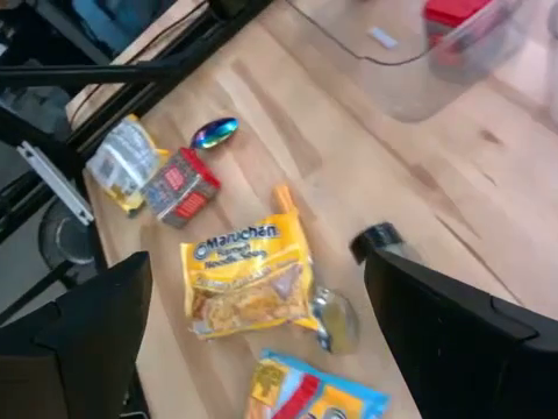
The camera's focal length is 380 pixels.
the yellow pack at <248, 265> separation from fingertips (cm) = 27.6
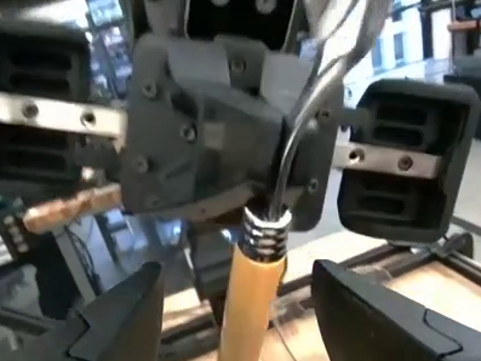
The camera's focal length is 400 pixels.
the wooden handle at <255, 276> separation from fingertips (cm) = 2.3
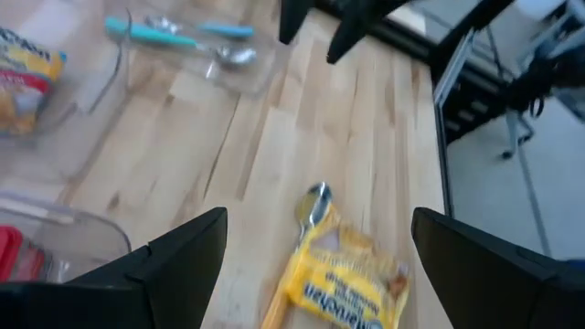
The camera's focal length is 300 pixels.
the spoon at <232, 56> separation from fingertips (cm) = 39.7
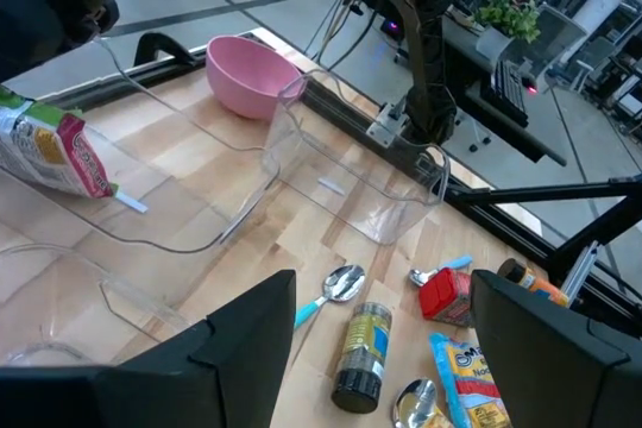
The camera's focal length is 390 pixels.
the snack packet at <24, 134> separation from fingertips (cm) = 33.5
